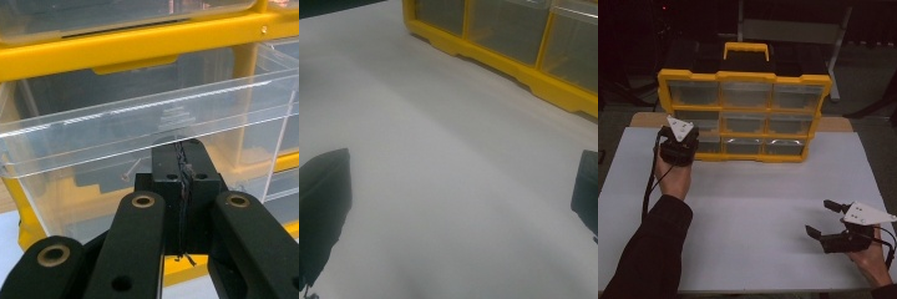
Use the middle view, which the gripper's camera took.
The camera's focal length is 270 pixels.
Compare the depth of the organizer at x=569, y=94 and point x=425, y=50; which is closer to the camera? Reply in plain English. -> Of the organizer at x=569, y=94 and point x=425, y=50, the shallower in depth is the organizer at x=569, y=94.
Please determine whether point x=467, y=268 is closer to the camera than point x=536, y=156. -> Yes
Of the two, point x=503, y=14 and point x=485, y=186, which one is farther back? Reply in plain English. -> In this photo, of point x=503, y=14 and point x=485, y=186, the more distant one is point x=503, y=14.
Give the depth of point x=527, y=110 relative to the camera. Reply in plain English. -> The estimated depth of point x=527, y=110 from the camera is 30.7 cm.
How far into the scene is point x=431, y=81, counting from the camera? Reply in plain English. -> The distance from the camera to point x=431, y=81 comes out to 35.2 cm.
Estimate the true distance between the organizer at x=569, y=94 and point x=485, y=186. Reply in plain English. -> The actual distance between the organizer at x=569, y=94 and point x=485, y=186 is close to 14.9 cm.
